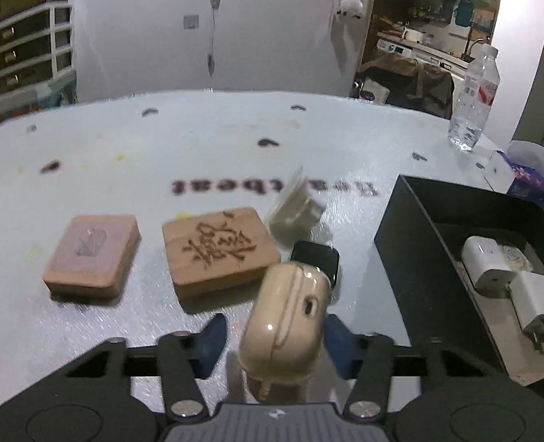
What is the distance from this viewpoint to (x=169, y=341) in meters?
0.09

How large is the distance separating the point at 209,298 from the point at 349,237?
0.13 meters

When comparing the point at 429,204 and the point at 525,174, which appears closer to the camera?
the point at 429,204

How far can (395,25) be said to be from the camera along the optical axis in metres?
2.46

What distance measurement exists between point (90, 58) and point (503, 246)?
51.69 inches

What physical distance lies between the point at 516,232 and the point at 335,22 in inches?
41.20

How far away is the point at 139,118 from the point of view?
42.7 centimetres

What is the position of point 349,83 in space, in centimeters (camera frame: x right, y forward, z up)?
(32.1, 114.5, 58.2)

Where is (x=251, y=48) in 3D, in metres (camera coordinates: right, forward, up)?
(-0.077, 1.002, 0.654)

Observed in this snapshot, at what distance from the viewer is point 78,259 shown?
0.608ft

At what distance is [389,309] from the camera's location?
0.20 metres

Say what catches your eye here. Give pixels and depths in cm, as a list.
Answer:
- carved wooden block [220, 252]: 20.0 cm
- pink-topped wooden block [91, 256]: 18.9 cm
- beige earbud case [283, 332]: 13.5 cm

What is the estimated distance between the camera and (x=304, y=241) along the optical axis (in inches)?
8.94

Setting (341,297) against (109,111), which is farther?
(109,111)

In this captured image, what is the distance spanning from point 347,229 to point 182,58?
103.2cm

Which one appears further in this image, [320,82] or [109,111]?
[320,82]

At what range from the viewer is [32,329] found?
15.0cm

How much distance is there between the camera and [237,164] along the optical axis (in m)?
0.33
